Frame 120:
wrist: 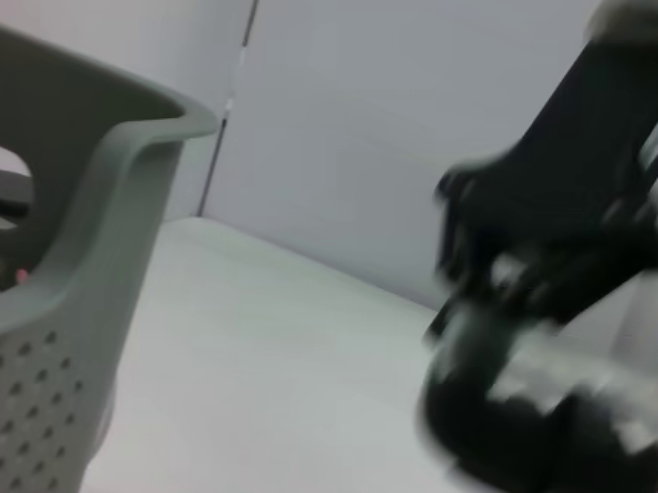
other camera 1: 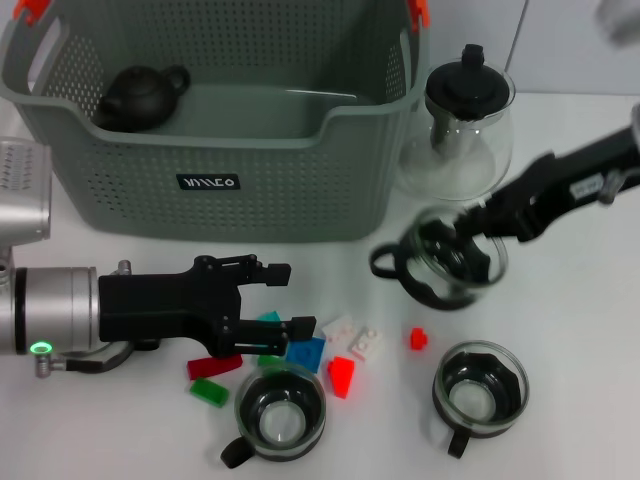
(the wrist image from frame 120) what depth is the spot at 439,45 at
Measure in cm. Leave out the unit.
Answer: 78.2
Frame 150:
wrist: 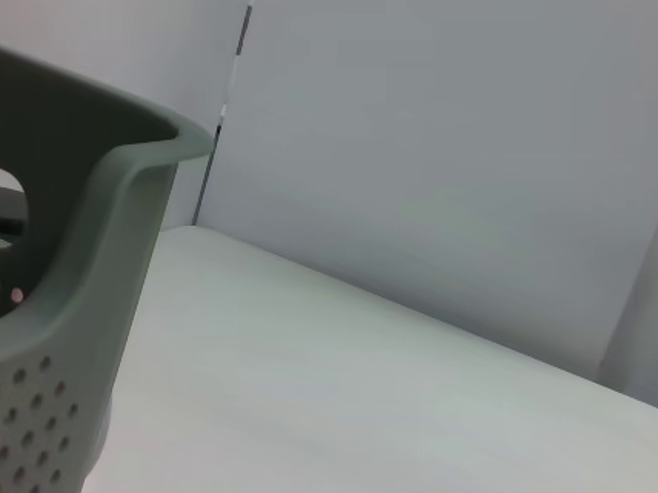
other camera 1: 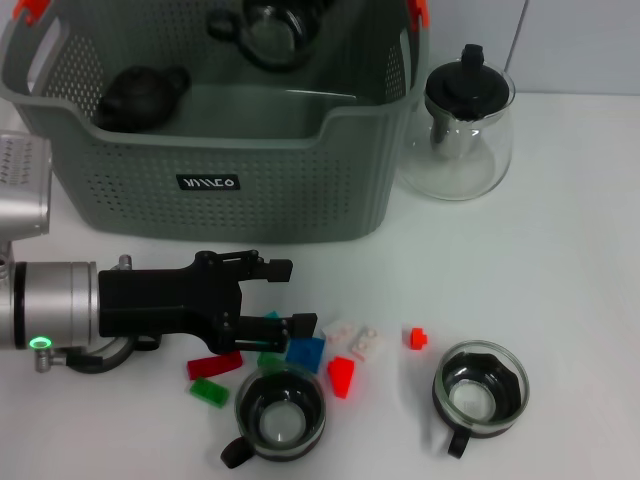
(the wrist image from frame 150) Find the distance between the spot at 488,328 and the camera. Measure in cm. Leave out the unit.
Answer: 81.3
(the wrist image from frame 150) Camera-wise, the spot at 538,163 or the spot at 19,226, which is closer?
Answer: spot at 19,226
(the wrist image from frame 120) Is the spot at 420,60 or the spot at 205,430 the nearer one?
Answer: spot at 205,430
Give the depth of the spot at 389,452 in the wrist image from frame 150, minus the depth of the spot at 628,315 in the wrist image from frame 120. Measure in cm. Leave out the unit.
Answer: -25.4
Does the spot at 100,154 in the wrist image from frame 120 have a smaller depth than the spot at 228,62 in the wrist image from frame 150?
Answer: yes
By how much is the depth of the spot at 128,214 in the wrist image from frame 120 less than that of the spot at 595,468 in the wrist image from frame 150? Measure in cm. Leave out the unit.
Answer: 37.3
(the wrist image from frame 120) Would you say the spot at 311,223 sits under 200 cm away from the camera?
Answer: yes
